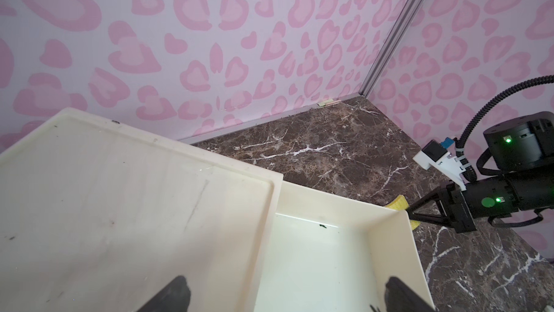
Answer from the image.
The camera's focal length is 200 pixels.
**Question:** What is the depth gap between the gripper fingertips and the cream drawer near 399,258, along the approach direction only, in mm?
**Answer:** About 93 mm.

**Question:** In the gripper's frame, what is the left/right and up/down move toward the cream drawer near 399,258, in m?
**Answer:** Right 0.121 m, then down 0.089 m.

